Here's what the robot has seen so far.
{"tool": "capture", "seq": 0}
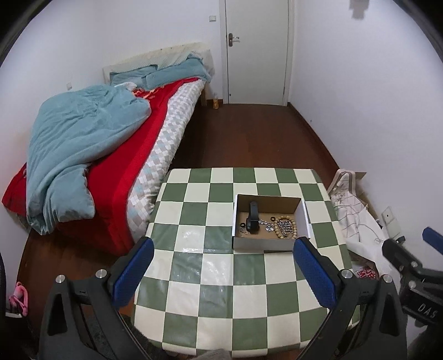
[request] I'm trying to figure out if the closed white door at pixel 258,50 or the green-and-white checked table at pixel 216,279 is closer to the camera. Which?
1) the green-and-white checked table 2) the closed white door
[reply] 1)
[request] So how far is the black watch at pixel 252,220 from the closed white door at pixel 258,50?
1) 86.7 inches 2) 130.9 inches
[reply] 1)
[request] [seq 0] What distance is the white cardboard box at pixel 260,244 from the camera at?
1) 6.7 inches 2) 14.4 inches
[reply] 2)
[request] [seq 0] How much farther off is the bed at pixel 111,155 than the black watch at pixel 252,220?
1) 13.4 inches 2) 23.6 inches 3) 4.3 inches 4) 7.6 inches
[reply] 4)
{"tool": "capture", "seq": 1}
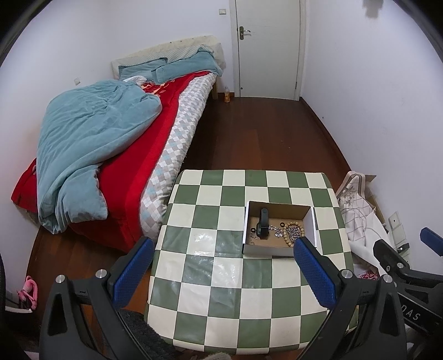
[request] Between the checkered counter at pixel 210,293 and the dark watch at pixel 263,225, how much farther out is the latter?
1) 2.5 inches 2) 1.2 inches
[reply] 1)
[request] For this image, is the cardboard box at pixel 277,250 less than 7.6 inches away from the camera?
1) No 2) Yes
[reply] 1)
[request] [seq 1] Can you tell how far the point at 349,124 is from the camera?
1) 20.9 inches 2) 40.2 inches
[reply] 2)
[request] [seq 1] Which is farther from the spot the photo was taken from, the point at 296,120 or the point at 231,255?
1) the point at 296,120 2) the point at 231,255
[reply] 1)
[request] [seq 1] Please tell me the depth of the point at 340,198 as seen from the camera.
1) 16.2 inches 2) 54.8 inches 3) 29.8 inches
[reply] 3)
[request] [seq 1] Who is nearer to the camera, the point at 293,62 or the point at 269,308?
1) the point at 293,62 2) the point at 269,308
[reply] 2)
